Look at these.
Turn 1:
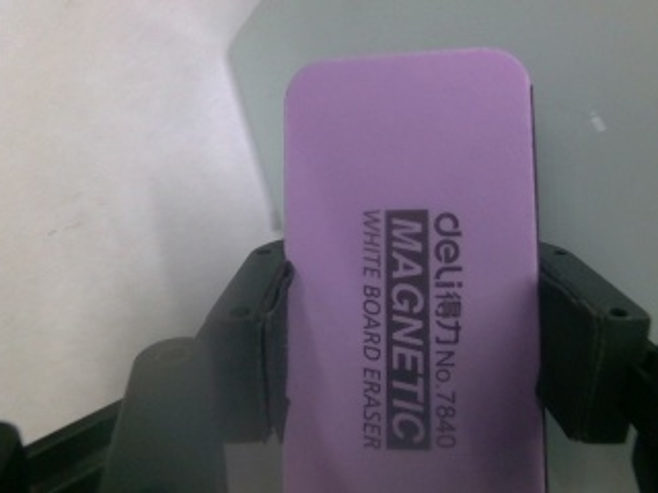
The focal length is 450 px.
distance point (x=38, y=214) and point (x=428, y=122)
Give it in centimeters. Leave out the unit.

12.5

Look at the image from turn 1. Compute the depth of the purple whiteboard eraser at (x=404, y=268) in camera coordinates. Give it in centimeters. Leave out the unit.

8.4

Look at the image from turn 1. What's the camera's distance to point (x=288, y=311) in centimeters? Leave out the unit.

9.0

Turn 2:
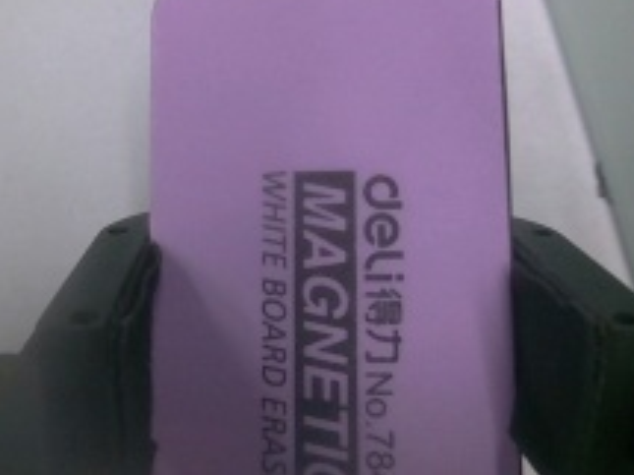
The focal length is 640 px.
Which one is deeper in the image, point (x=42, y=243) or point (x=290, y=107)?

point (x=42, y=243)

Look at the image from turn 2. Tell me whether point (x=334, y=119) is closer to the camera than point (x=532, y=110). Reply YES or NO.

YES.

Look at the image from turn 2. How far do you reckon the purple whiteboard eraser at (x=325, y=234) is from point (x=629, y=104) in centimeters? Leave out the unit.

9.3

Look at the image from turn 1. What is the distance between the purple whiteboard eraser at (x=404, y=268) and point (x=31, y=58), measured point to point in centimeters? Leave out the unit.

16.5

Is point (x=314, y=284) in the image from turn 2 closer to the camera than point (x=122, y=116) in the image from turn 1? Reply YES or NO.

YES.

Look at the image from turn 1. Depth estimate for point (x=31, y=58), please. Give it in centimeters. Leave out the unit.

17.0

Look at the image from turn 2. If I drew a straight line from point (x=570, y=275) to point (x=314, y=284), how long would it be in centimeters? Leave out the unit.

3.2

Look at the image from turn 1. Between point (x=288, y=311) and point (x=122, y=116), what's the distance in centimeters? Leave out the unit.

12.2

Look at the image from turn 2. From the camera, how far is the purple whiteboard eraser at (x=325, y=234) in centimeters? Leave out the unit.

8.6

